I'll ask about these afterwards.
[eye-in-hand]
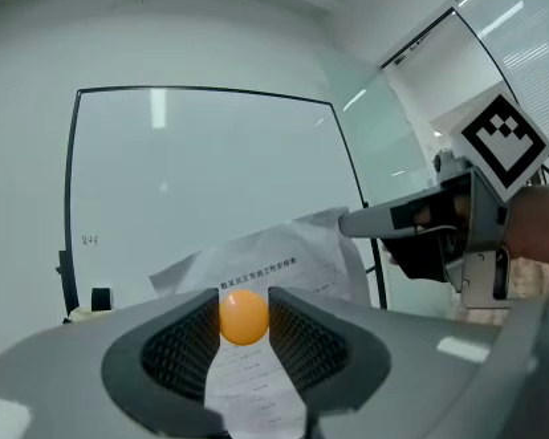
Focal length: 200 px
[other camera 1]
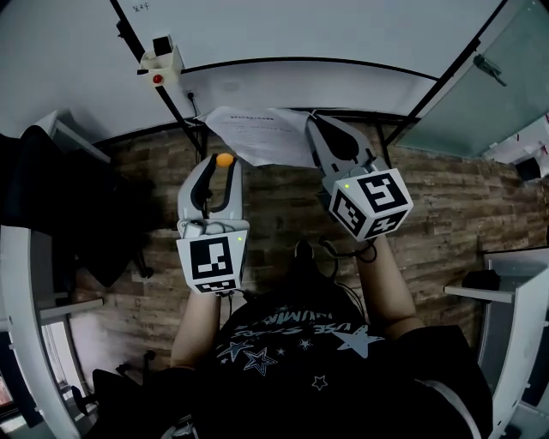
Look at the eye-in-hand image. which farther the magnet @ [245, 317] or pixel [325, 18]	pixel [325, 18]
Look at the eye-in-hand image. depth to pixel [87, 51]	0.643 metres
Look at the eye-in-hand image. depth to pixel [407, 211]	0.154 metres
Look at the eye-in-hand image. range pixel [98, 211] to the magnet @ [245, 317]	0.605 metres
